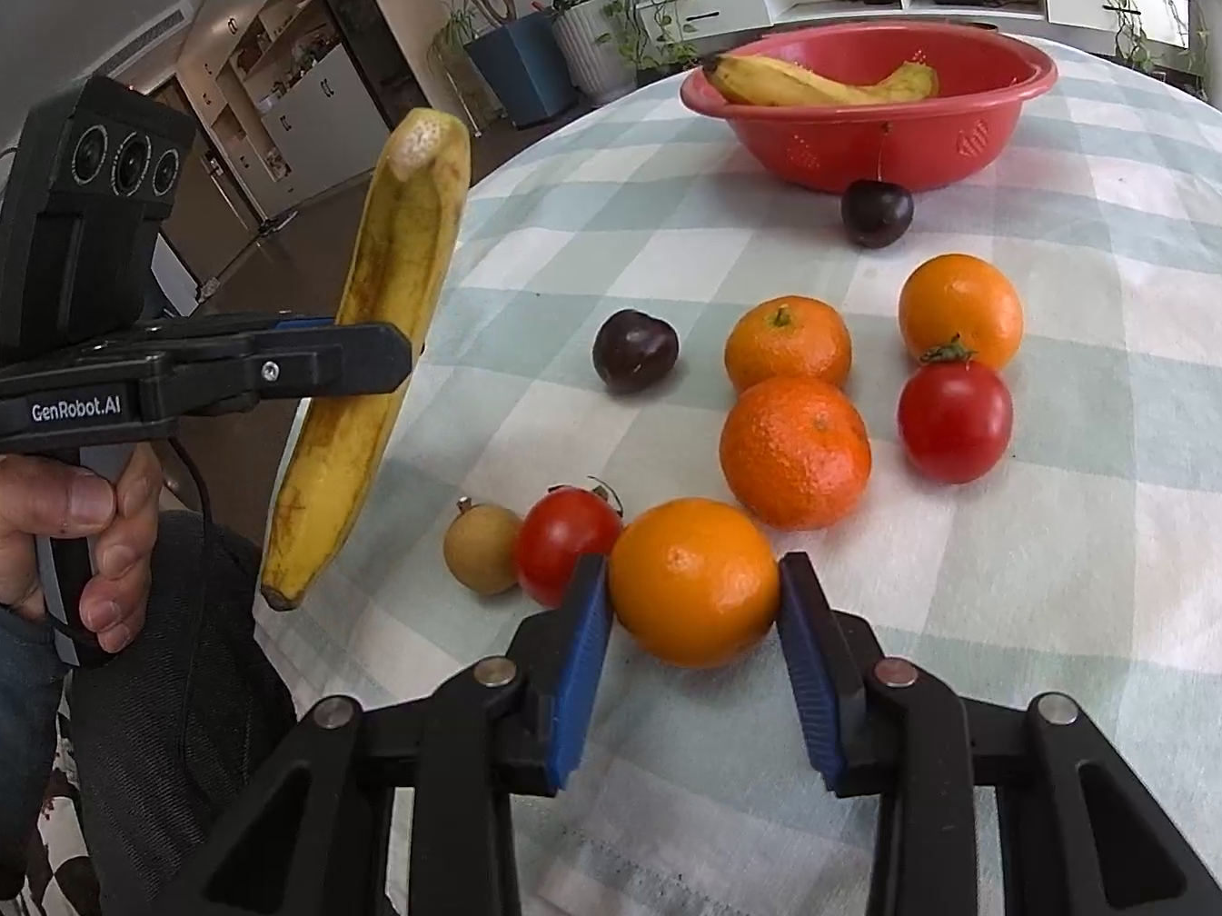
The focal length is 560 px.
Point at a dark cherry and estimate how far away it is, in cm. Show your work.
Pixel: (636, 352)
Edges: (595, 368), (674, 329)
Size in the image = sqrt((674 - 595)**2 + (368 - 329)**2) = 88 px
Real size ~ 3.0 cm
Distance = focal length * real size / size in the image = 560 * 3.0 / 88 = 19.1 cm
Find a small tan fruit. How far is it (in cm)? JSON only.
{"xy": [483, 549], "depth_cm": 14.7}
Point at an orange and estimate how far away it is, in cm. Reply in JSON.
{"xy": [692, 581], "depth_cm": 10.1}
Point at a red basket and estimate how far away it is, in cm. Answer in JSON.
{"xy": [872, 138], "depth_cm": 19.0}
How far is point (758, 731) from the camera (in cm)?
11.1
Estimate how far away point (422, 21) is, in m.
2.15
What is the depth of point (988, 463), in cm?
12.7
